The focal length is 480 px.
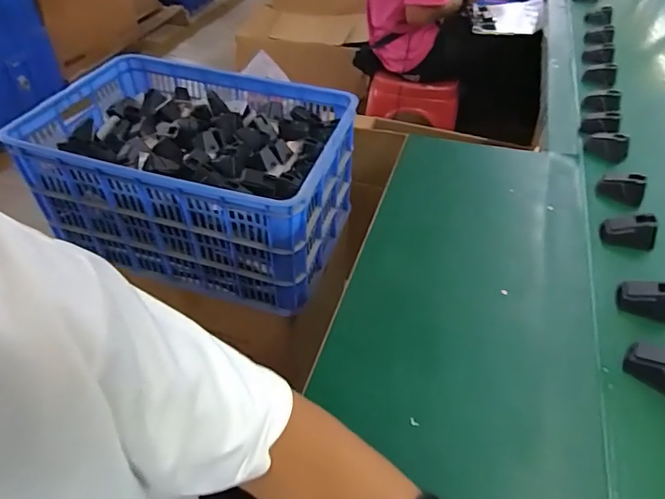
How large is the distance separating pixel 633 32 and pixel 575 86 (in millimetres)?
1037

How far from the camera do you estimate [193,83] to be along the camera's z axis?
3.826ft

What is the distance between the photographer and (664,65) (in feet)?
5.232

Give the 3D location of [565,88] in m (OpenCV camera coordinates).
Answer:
(0.500, -0.345, 1.005)

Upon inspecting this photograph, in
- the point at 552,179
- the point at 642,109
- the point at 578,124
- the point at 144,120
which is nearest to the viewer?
the point at 552,179

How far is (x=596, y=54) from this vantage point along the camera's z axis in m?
1.097

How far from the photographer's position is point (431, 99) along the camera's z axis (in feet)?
5.230

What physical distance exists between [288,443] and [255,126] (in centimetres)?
76.4

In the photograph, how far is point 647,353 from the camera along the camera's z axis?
507mm

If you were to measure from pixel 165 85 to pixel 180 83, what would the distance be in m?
0.037

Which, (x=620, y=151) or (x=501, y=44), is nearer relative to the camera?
(x=620, y=151)

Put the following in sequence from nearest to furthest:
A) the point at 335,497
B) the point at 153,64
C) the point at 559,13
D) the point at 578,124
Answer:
the point at 335,497, the point at 578,124, the point at 153,64, the point at 559,13

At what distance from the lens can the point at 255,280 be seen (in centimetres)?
96.1

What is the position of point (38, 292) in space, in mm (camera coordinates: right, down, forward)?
(-136, 20, 226)

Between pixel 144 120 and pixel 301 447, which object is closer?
pixel 301 447

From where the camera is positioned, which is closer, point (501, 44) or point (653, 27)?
point (501, 44)

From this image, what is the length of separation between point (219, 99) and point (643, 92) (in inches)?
58.26

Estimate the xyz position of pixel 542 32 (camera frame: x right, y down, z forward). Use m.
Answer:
(0.627, -0.648, 1.404)

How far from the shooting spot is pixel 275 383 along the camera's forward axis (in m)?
0.395

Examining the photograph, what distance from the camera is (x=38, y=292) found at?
0.742 feet

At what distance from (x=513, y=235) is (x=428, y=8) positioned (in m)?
0.939

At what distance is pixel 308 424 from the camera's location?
384mm

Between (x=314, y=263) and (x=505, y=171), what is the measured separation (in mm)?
430
